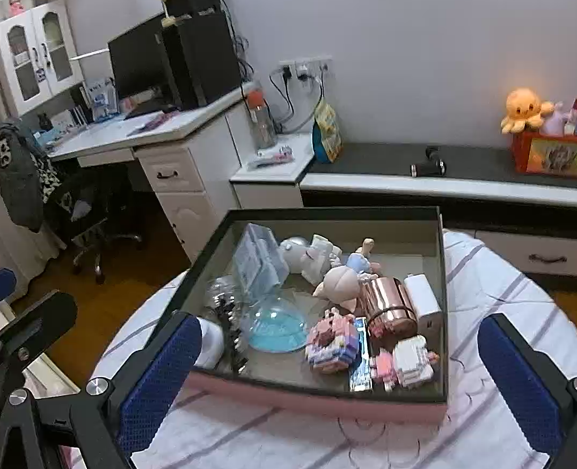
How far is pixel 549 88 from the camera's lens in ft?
2.867

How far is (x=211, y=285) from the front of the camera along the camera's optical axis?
0.408 m

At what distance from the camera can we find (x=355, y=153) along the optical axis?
4.280 ft

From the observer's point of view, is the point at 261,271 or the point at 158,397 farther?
the point at 261,271

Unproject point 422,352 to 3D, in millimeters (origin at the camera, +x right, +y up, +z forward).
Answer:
(112, -102, 255)

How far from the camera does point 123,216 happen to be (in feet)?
5.882

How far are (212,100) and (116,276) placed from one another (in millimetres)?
1151

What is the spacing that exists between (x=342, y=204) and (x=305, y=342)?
90.2 centimetres

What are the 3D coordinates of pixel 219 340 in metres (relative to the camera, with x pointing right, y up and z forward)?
(-0.073, -0.108, 0.325)

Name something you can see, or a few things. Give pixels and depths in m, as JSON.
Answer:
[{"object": "pink brick donut", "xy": [336, 341], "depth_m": 0.275}, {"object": "black hair clip", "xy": [231, 338], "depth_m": 0.328}, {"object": "copper cup", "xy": [389, 309], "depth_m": 0.283}, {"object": "blue dish", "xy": [277, 330], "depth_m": 0.341}, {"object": "round striped table", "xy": [290, 462], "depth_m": 0.233}]

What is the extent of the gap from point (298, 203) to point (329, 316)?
965mm

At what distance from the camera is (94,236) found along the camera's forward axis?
5.869 ft

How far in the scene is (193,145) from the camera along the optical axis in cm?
112.0

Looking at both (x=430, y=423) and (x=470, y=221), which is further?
(x=470, y=221)

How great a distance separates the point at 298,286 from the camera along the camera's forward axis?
0.388 meters

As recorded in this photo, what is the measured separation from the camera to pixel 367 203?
3.702 ft

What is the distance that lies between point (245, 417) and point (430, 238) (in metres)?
0.289

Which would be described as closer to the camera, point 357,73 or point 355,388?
point 355,388
